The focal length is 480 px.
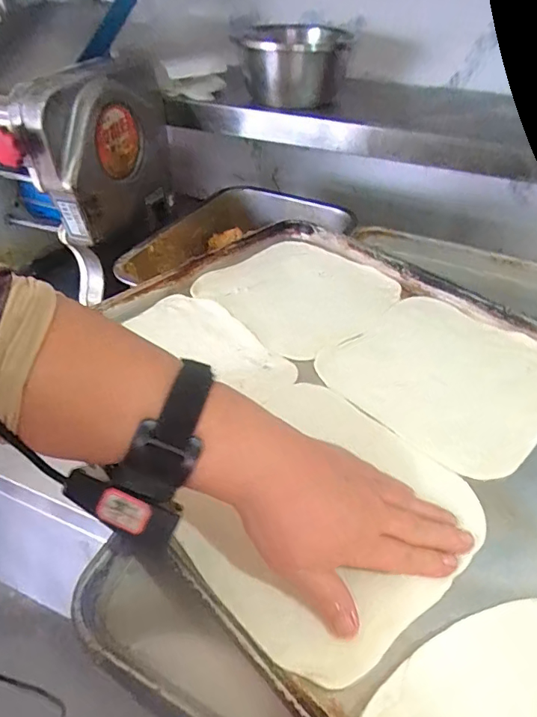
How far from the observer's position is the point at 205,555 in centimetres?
33.3

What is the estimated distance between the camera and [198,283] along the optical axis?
0.569 m

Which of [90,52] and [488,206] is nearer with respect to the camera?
[90,52]

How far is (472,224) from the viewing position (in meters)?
1.023

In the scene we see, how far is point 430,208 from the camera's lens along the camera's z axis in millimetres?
1034

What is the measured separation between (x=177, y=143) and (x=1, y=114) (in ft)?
1.708

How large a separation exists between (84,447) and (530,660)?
28.8cm

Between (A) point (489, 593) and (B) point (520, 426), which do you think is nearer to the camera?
(A) point (489, 593)

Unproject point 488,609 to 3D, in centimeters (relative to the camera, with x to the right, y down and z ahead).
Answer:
(13.8, 15.8, 29.9)

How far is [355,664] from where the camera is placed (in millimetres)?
278

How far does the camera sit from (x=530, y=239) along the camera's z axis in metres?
0.956

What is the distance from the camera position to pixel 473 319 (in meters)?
0.506

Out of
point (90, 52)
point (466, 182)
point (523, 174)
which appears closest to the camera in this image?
point (523, 174)

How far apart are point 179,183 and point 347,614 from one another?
119.3 centimetres

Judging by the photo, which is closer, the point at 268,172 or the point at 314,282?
the point at 314,282

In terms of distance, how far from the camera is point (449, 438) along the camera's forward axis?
0.400 metres

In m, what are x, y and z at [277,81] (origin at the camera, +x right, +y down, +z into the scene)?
(0.015, -0.433, 0.745)

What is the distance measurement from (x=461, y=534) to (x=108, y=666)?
0.242 m

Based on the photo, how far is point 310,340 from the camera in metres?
0.488

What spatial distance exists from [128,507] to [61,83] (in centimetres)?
56.3

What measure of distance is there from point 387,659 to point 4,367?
266mm

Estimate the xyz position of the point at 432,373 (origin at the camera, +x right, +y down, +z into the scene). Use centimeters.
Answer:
(15.8, 1.5, 45.8)

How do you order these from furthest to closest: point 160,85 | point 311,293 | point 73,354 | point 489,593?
1. point 160,85
2. point 311,293
3. point 489,593
4. point 73,354
